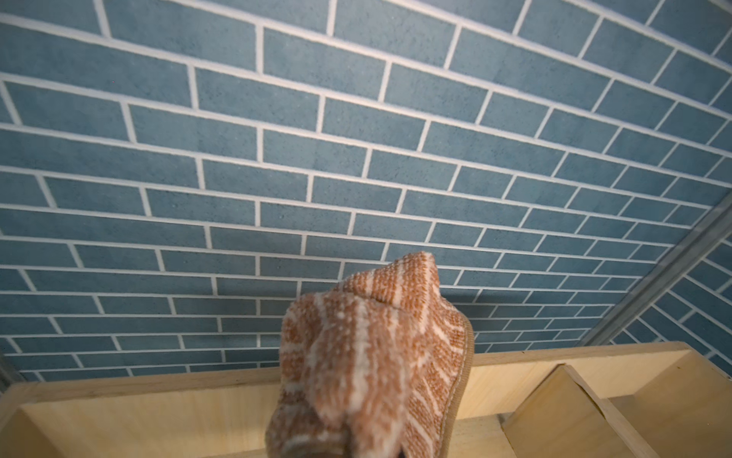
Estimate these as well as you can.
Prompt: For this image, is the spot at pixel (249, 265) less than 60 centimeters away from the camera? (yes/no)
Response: yes

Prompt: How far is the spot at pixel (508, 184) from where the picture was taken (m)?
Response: around 0.366 meters

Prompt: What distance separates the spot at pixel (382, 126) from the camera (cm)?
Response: around 29.5 centimeters

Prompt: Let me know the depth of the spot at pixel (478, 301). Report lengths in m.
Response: around 0.506 meters

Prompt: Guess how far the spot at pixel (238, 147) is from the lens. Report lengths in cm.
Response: around 28.5 centimeters

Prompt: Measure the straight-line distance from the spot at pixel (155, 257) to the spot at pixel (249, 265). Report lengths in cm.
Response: around 11.7 centimeters

